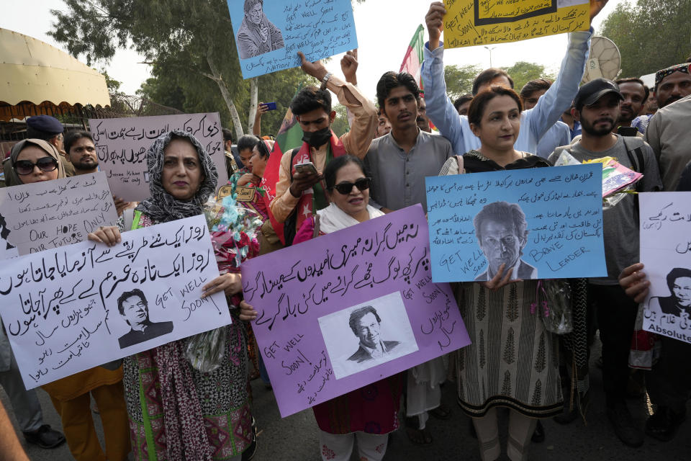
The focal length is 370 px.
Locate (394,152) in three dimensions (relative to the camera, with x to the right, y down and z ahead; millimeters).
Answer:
(354, -569, 2678)

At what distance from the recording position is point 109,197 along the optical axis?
2.42 meters

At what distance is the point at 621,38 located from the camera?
25.2 metres

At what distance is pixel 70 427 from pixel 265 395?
60.3 inches

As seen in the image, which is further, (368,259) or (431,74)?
(431,74)

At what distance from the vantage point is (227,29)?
756 inches

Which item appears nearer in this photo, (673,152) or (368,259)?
(368,259)

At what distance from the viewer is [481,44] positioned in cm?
219

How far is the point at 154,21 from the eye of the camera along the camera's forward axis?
18859mm

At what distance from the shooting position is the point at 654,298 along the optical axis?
1687 millimetres

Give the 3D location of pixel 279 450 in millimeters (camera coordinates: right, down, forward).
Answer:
(-501, 1673, 2797)

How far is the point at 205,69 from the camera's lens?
21.0 metres

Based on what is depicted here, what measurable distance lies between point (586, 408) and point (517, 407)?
1033 millimetres

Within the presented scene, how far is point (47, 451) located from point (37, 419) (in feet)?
0.88

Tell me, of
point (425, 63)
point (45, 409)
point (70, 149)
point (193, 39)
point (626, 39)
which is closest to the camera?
point (425, 63)

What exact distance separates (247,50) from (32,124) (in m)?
2.81

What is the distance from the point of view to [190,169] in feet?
6.30

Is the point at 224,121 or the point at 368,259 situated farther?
the point at 224,121

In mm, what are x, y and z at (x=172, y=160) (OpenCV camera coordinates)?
(-883, -354, 1876)

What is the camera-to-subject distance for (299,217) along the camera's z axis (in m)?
2.67

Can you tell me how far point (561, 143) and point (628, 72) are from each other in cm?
3007

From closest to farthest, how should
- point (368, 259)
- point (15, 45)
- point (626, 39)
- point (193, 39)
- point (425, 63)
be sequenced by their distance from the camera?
point (368, 259) < point (425, 63) < point (15, 45) < point (193, 39) < point (626, 39)

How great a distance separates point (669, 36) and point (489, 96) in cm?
3014
